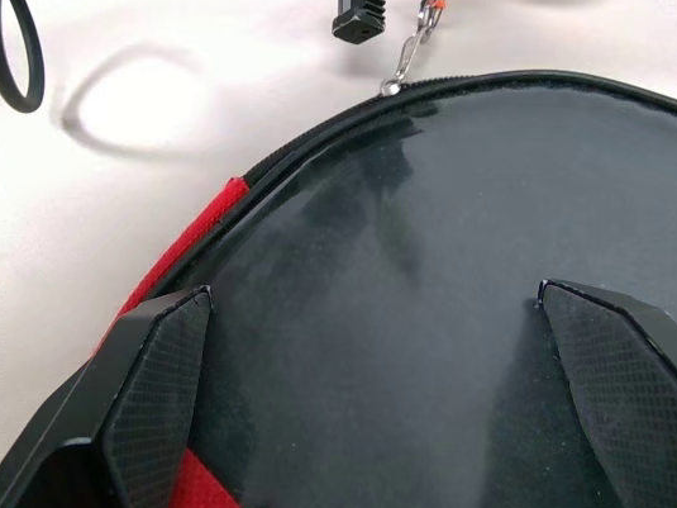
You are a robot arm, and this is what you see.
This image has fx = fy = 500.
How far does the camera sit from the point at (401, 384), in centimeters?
9.5 cm
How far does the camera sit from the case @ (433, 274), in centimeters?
10.9 cm
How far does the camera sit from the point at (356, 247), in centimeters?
11.1 cm
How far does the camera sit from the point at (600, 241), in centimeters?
11.5 cm
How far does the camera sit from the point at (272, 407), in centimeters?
9.1 cm
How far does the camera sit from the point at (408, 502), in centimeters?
8.4 cm
